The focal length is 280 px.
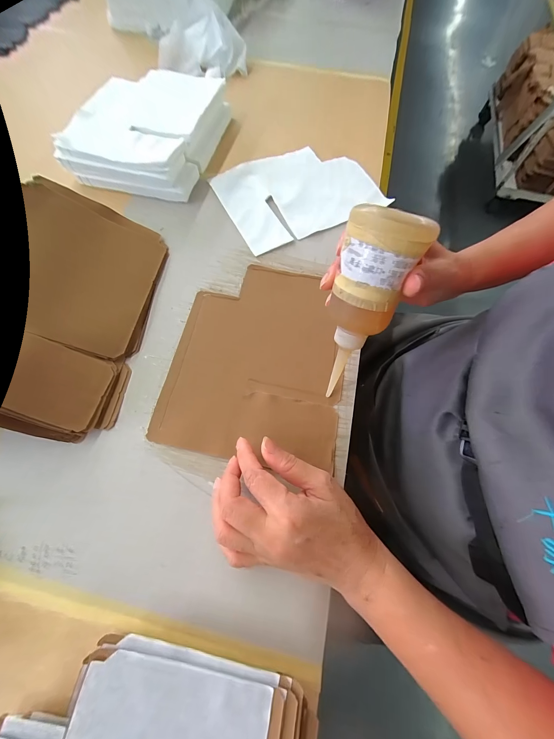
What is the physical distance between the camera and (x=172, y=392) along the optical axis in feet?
1.003

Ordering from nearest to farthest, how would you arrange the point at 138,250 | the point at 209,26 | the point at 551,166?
1. the point at 138,250
2. the point at 209,26
3. the point at 551,166

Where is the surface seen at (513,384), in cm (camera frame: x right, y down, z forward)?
(17.2, 1.1, 20.4)

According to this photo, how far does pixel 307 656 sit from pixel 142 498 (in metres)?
0.193

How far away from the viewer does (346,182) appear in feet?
1.446

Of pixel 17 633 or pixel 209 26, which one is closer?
pixel 17 633

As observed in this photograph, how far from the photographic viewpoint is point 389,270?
0.671 feet

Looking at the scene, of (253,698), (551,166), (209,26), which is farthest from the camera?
(551,166)

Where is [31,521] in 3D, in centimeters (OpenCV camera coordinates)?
(-22.4, 13.9, 25.6)

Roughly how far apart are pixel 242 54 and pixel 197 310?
0.560m

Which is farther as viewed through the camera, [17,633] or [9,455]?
[9,455]

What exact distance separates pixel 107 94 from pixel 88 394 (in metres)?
0.464

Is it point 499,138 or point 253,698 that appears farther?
point 499,138

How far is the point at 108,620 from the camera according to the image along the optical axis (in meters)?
0.231

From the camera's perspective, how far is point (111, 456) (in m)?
0.282

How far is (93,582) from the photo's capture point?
9.53 inches

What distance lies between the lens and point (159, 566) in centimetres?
24.7

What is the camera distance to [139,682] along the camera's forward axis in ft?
0.652

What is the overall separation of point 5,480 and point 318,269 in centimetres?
41.1

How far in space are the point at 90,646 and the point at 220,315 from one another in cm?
32.2

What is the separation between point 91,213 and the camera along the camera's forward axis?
13.33 inches

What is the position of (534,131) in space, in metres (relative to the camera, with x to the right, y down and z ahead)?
(1.050, -0.967, 1.143)

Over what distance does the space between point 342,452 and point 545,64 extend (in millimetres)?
2064
